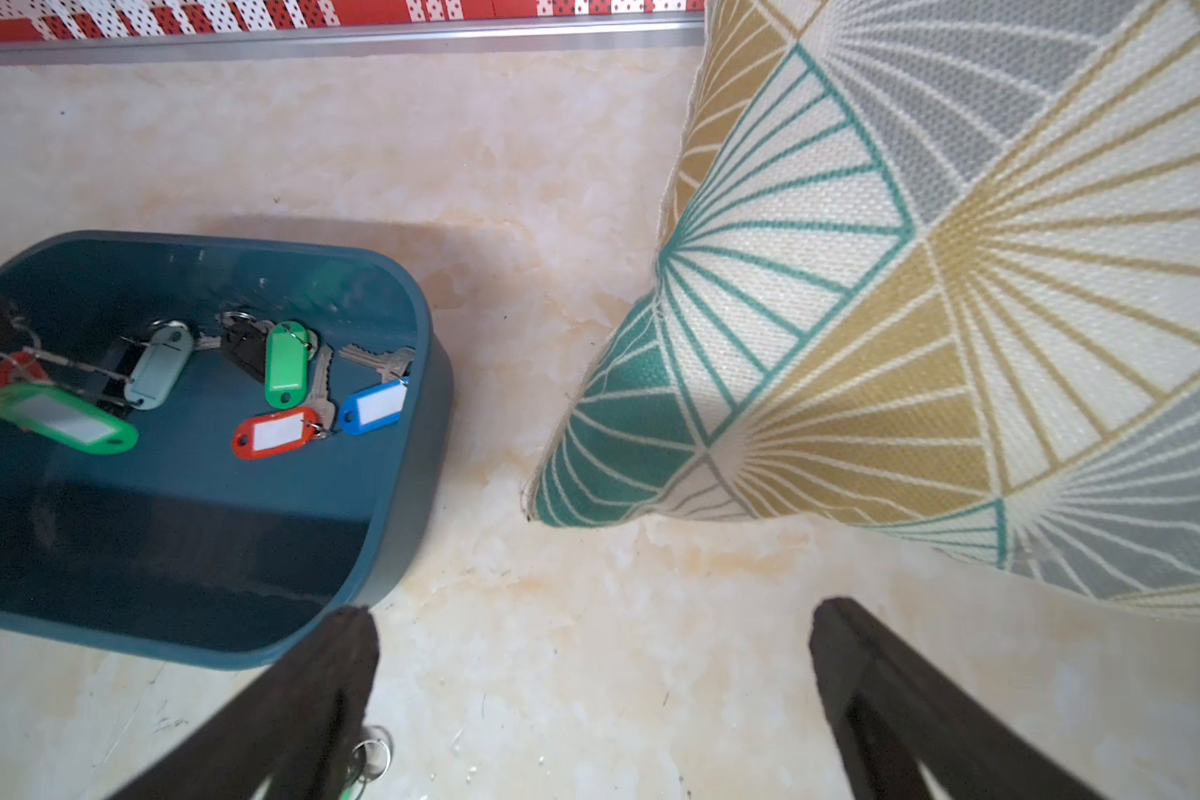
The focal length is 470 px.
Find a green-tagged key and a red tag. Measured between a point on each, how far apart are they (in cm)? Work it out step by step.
Green-tagged key: at (287, 341), depth ≈ 27.2 cm
Red tag: at (277, 433), depth ≈ 25.9 cm
Gap in the image plane ≈ 4.8 cm
Depth gap = 27.2 - 25.9 = 1.3 cm
Distance = √(gap in the image plane² + depth gap²) = √(4.8² + 1.3²) = 5.0 cm
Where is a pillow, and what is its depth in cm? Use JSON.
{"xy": [933, 345], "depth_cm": 12.0}
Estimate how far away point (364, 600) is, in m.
0.19
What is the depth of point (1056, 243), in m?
0.11
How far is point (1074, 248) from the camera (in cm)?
11.0
